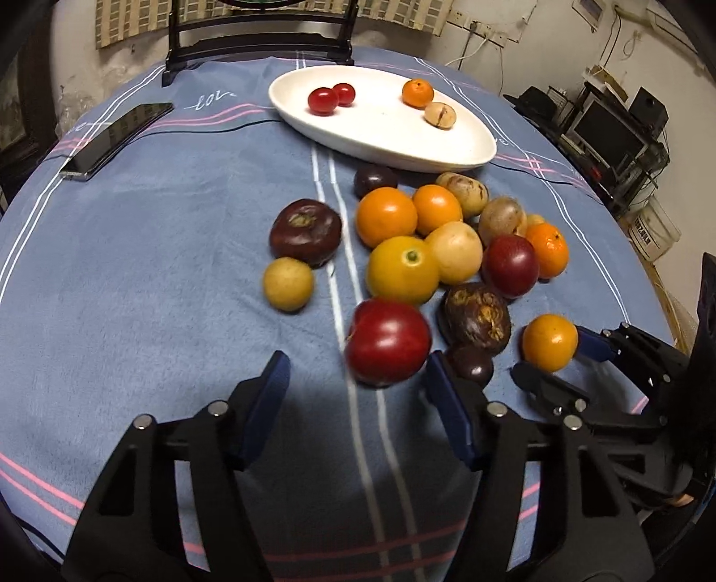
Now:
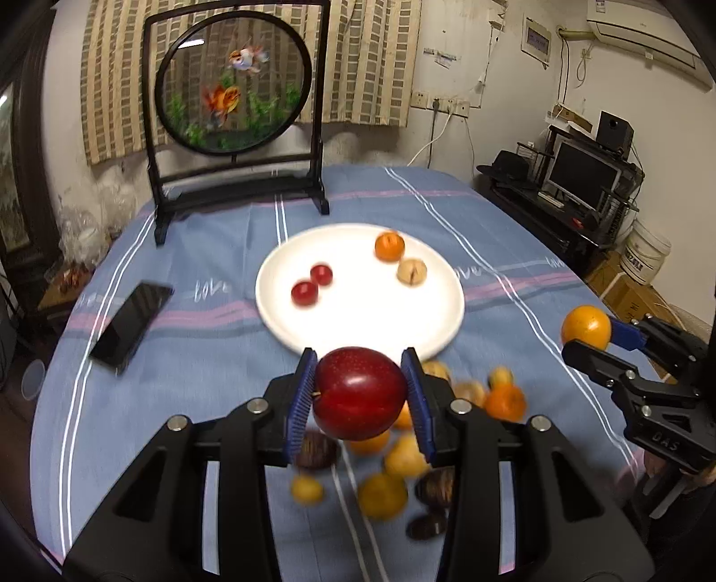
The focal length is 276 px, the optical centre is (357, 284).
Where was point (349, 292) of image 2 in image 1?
[372, 116]
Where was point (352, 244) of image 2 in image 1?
[378, 85]
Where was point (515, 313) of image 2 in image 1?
[541, 186]
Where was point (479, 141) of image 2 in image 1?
[510, 73]
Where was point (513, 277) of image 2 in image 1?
[541, 162]
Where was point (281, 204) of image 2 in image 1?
[302, 60]
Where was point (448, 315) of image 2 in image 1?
[478, 151]
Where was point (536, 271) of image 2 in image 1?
[562, 170]
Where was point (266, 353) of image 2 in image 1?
[267, 142]
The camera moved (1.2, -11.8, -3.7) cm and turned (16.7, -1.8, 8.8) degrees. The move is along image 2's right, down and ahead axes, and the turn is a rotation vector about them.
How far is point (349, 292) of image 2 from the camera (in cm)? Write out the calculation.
Same point in image 1: (372, 116)
Lens distortion: too large to triangulate
Depth by eye ~ 35.3 cm
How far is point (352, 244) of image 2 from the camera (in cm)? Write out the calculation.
Same point in image 1: (378, 85)
Lens distortion: too large to triangulate
Depth by eye ~ 41.8 cm
